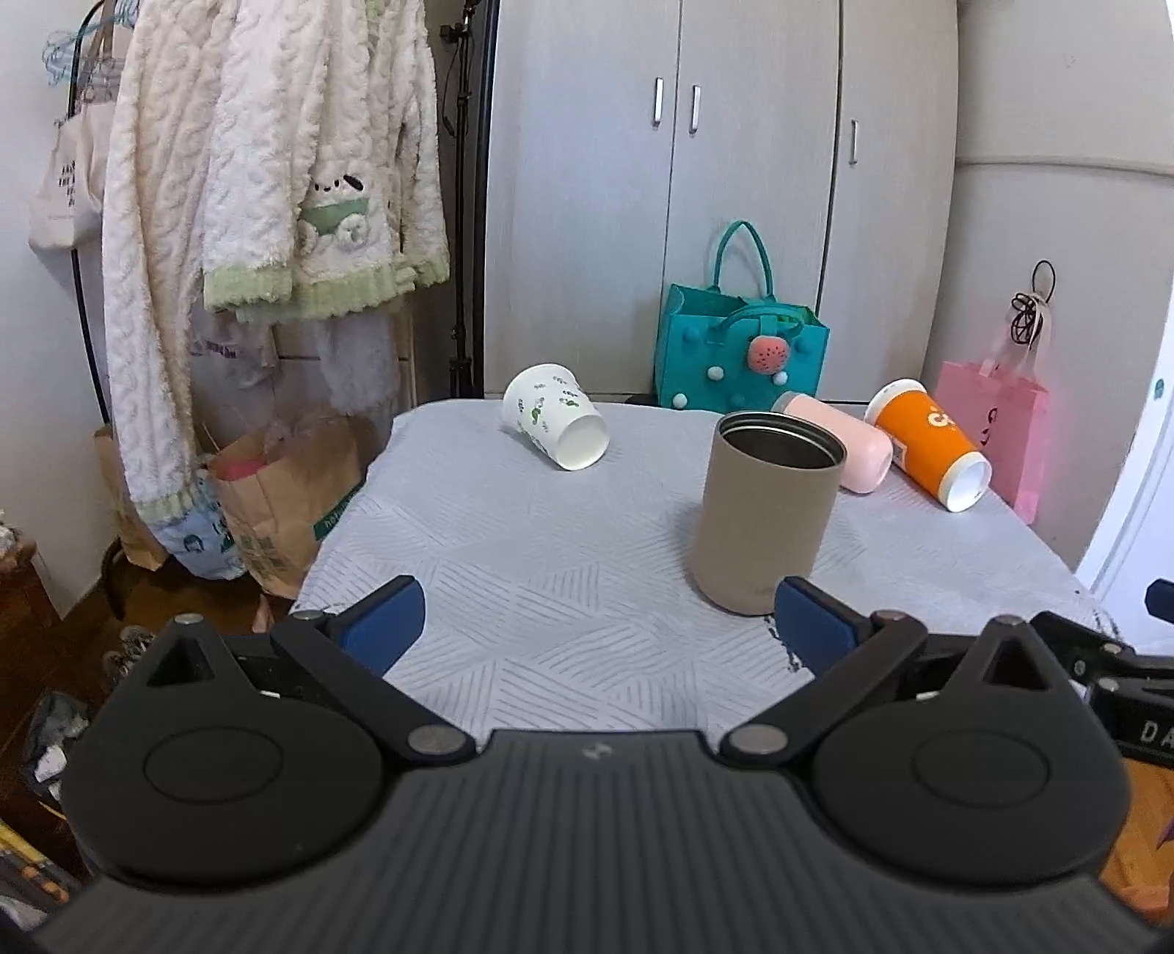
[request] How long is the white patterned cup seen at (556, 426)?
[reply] 10.1 centimeters
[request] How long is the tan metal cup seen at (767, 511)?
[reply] 11.9 centimeters
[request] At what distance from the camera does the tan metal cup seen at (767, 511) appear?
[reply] 27.2 centimeters
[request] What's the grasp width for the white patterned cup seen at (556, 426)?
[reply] 6.3 centimeters
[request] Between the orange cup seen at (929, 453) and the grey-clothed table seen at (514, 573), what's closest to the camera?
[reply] The grey-clothed table
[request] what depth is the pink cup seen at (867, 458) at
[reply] 42.7 centimeters
